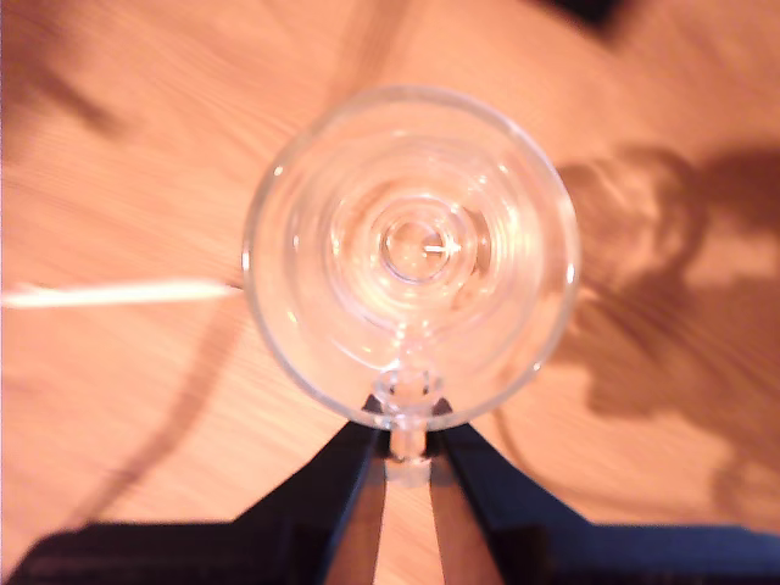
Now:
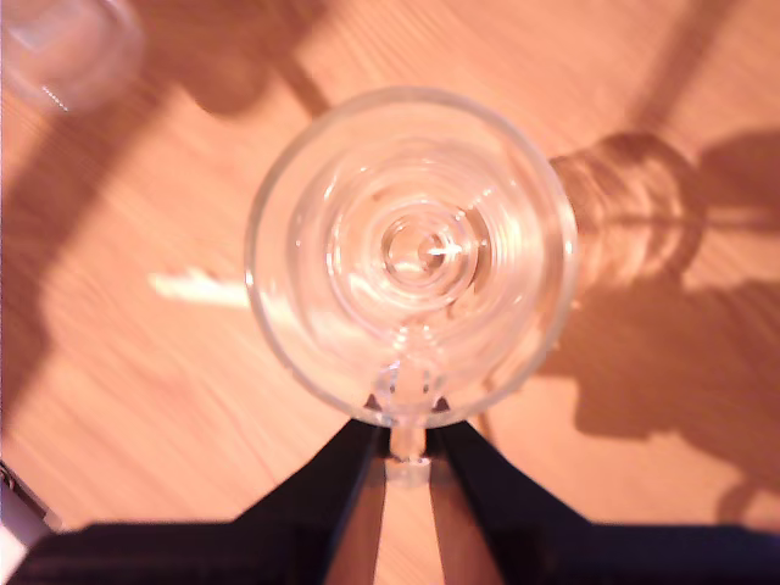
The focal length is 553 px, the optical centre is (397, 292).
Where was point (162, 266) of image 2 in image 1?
[26, 284]
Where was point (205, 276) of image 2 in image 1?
[61, 287]
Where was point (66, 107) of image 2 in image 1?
out of view
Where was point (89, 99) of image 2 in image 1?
out of view
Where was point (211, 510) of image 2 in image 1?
[83, 487]
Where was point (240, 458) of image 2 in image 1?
[103, 438]
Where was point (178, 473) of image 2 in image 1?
[53, 460]
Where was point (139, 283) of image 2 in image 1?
[9, 301]
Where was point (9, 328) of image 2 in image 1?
out of view
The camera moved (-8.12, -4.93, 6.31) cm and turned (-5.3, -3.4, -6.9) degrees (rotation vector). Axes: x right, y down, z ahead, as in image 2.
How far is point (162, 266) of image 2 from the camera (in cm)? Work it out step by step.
Match in image 1: (26, 284)
Lens distortion: small
Without the rotation = (26, 284) rotated by (5.3, 3.4, 6.9) degrees = (75, 192)
Shift in x = 75 - 162 = -87 px
Pixels from centre = 75 - 397 = -322 px
Depth = (focal length · move right - pixels from centre · move ahead) / shift = (553 · (-8.12) - (-322) · 6.31) / (-87) = (-4490.36 - (-2031.82)) / (-87) = -2458.54 / (-87) = 28.3 cm
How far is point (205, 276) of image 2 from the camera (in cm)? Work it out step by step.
Match in image 1: (61, 287)
Lens distortion: small
Without the rotation = (61, 287) rotated by (5.3, 3.4, 6.9) degrees = (108, 199)
Shift in x = 108 - 205 = -97 px
Pixels from centre = 108 - 397 = -289 px
Depth = (focal length · move right - pixels from centre · move ahead) / shift = (553 · (-8.12) - (-289) · 6.31) / (-97) = (-4490.36 - (-1823.59)) / (-97) = -2666.77 / (-97) = 27.5 cm
